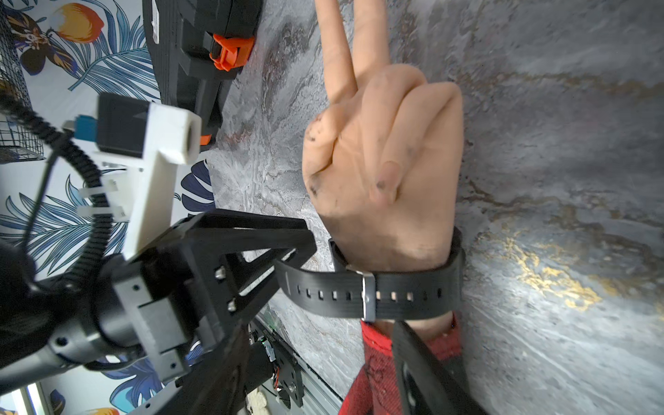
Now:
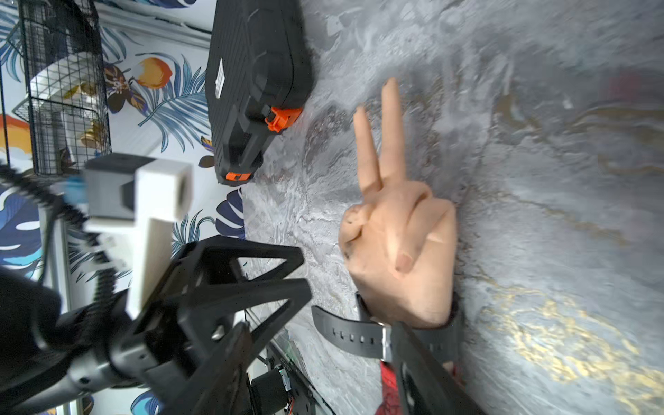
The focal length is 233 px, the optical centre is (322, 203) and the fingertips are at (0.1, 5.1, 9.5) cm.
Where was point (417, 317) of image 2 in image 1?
[408, 258]
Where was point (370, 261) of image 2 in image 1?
[343, 193]
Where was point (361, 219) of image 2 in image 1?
[327, 130]
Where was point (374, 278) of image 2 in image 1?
[350, 216]
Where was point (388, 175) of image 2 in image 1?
[364, 69]
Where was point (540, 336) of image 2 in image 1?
[552, 256]
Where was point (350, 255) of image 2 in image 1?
[317, 190]
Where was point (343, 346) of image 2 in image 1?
[313, 306]
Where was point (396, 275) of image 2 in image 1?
[379, 203]
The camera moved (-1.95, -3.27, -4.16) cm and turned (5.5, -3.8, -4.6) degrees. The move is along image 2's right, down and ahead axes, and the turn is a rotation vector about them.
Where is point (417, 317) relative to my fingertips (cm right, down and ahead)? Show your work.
In image 1: (408, 258)
Lens distortion: small, but non-square pixels can throw off triangulation
Depth by eye ~ 15.1 cm
Right of the camera ~ 6.2 cm
Down from the camera ~ 6.9 cm
From the fingertips = (right, down, depth) - fingertips = (6.2, 6.9, 15.1) - (0.1, 5.1, 9.5) = (6.1, 1.8, 5.6) cm
If I closed now, would that point be between the fingertips? no
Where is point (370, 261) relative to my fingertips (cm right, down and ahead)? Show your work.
In image 1: (343, 193)
Lens distortion: small, but non-square pixels can throw off triangulation
Depth by eye ~ 16.9 cm
Right of the camera ~ 3.5 cm
Down from the camera ~ 3.9 cm
From the fingertips = (right, down, depth) - fingertips = (3.5, 3.9, 16.9) - (0.1, 5.1, 9.5) = (3.4, -1.2, 7.4) cm
If I closed now, would that point be between the fingertips? no
